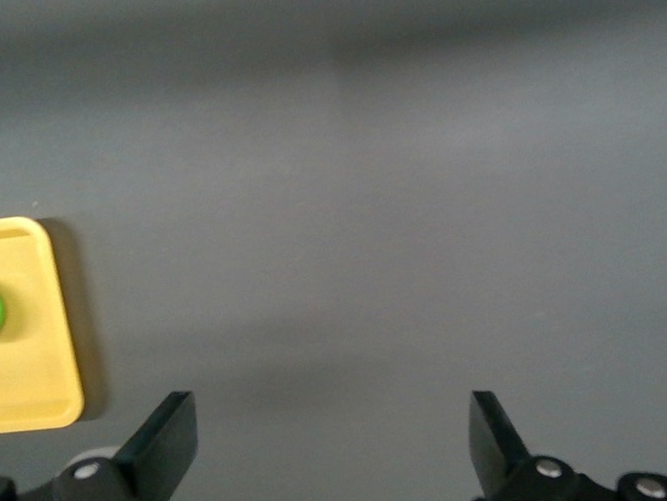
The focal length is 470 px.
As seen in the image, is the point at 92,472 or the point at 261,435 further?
the point at 261,435

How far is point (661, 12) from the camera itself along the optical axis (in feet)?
1.567

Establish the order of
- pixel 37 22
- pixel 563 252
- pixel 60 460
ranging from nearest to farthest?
pixel 563 252, pixel 37 22, pixel 60 460

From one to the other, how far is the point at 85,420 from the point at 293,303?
0.323 metres

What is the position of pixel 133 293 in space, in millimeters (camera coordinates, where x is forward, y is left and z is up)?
(591, 248, -54)

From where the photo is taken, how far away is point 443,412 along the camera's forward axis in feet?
1.854

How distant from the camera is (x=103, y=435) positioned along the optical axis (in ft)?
2.041

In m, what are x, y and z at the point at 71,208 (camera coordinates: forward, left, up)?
(0.585, 0.322, 0.052)

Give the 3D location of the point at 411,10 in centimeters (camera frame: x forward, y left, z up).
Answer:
(50.7, -8.7, 26.6)

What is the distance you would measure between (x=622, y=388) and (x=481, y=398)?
1.673 ft

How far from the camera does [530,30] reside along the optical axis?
0.495 meters

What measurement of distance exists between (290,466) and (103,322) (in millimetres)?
298

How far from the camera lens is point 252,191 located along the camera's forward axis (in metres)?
0.555

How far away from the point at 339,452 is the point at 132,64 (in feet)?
1.745

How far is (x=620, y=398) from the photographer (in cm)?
53.8

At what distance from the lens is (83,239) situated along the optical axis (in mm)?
589

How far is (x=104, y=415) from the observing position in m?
0.618

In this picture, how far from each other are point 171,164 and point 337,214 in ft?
0.677

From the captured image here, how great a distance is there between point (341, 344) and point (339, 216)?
15.5 centimetres

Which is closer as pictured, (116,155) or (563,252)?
(563,252)

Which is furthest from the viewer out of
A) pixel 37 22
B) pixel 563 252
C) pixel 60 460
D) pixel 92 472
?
pixel 60 460

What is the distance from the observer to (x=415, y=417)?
22.44 inches

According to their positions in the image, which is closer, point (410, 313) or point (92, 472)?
point (92, 472)
